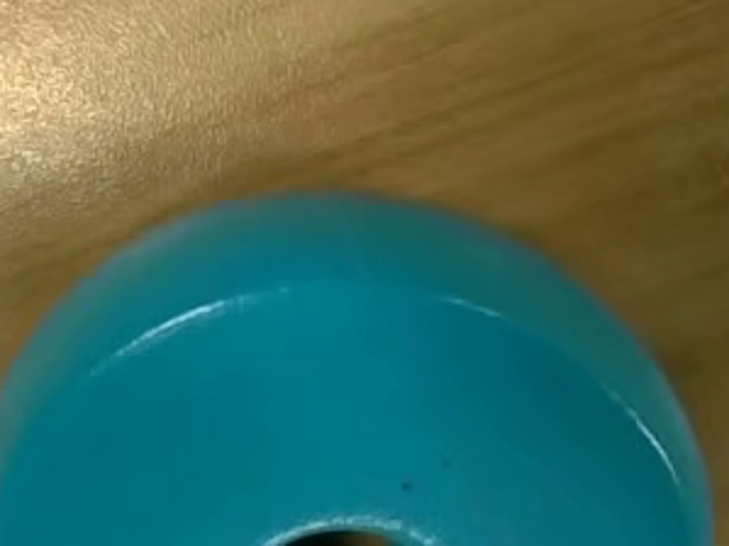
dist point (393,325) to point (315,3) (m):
0.03
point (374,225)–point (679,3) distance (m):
0.03
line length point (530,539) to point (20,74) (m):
0.05
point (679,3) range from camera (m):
0.08
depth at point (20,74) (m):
0.08
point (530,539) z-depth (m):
0.07
